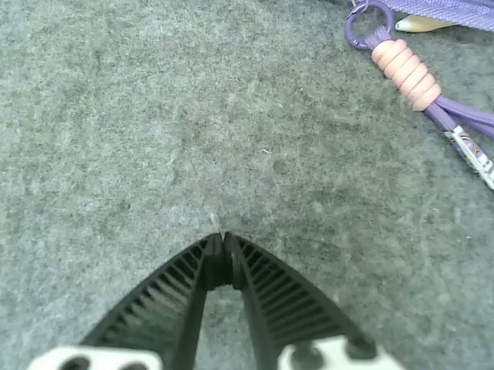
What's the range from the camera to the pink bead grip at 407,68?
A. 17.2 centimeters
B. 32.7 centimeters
A.
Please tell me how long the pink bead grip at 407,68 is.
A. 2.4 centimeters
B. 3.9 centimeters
B.
